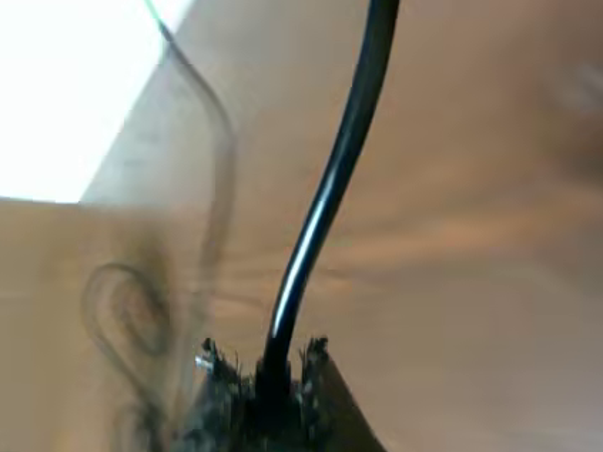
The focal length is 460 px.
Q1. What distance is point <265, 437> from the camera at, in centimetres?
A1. 6.4 centimetres

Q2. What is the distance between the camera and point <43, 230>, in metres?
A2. 0.987 metres

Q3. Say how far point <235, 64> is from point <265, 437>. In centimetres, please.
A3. 33.9 centimetres

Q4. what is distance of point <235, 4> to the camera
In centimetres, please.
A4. 36.9 centimetres

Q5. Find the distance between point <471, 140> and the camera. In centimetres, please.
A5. 18.3 centimetres

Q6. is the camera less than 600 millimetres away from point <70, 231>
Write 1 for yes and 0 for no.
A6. 0

